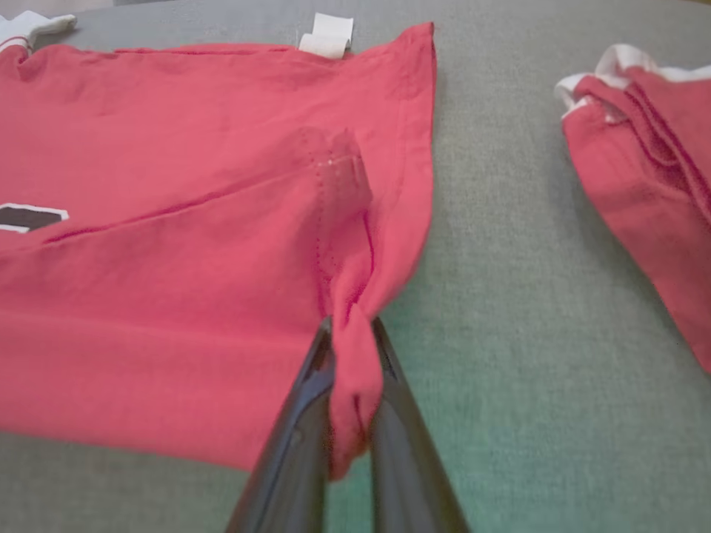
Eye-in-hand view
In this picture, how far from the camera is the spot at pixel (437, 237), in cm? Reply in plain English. From the lens, the spot at pixel (437, 237) is about 16.5 cm away.
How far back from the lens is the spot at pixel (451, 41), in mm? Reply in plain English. The distance between the lens and the spot at pixel (451, 41) is 236 mm.
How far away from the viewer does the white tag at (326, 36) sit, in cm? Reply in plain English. Measured from the camera, the white tag at (326, 36) is 23.7 cm away.
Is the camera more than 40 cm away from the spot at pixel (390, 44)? No.
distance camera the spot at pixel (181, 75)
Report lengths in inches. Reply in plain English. Relative to the camera, the spot at pixel (181, 75) sits at a depth of 8.7 in.
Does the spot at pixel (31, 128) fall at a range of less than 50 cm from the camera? Yes.
